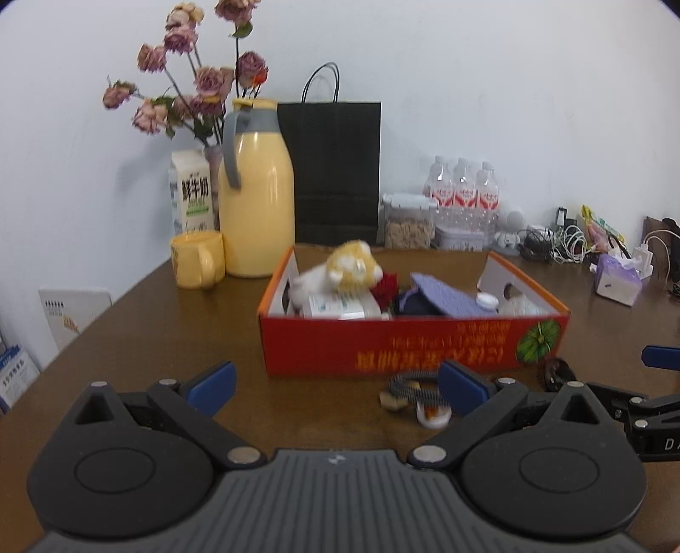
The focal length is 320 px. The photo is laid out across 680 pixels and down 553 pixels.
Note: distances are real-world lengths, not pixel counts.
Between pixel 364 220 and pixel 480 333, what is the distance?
426 millimetres

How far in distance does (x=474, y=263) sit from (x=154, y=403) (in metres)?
0.506

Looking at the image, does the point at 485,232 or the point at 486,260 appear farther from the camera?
the point at 485,232

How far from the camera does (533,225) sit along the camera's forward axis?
2.473 feet

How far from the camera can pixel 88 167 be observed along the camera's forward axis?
684 mm

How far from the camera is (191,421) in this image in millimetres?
70

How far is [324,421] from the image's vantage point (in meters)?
0.251

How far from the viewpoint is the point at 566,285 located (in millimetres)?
551

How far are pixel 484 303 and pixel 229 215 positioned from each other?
16.52 inches

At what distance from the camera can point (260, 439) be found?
22.9 cm

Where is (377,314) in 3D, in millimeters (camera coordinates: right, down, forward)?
(42, 32, 341)

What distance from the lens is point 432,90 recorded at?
0.649 metres

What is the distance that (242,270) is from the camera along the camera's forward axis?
1.776 feet

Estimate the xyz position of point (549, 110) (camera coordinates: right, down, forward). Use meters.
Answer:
(0.593, -0.488, 0.647)

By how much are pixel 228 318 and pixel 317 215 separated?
1.085 ft

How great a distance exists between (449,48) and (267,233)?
0.649 m

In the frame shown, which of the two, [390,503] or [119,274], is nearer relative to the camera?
[390,503]

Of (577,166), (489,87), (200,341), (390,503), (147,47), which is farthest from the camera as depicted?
(577,166)

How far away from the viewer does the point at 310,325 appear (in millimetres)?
274

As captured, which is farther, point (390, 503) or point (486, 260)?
point (486, 260)

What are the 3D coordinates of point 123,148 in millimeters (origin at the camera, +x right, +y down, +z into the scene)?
(-595, -377, 675)

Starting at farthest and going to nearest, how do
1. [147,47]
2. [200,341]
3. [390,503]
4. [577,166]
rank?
[577,166] → [147,47] → [200,341] → [390,503]

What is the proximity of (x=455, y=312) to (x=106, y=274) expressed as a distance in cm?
98.7
